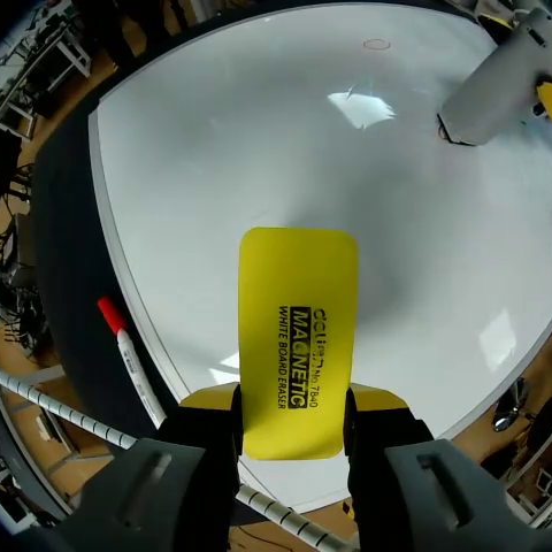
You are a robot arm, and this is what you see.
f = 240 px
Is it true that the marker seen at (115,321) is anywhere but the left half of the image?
no
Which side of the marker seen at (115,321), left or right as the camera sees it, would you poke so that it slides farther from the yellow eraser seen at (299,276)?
right
